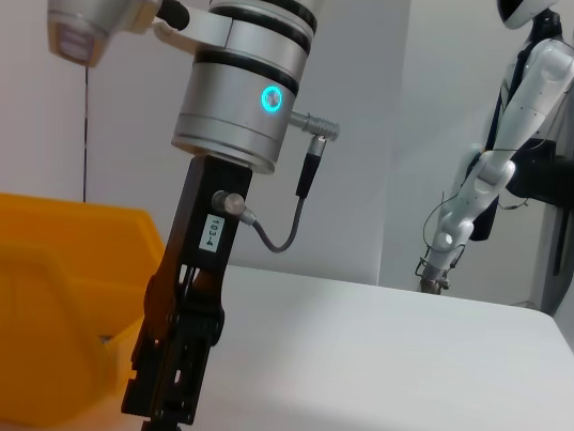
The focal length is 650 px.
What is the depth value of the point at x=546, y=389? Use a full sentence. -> Seen from the camera, the point at x=546, y=389 lies at a depth of 20.9 in.
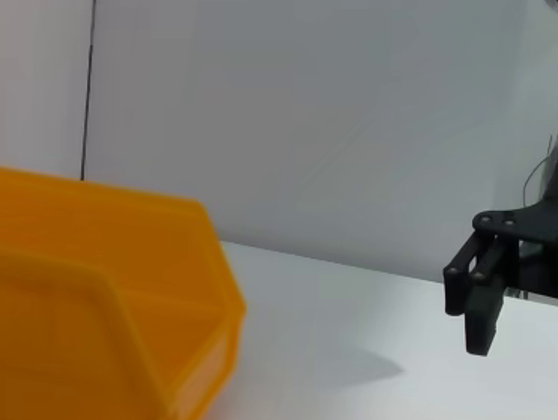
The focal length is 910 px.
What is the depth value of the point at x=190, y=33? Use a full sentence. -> Seen from the camera, the point at x=190, y=33 lies at a depth of 33.9 in.
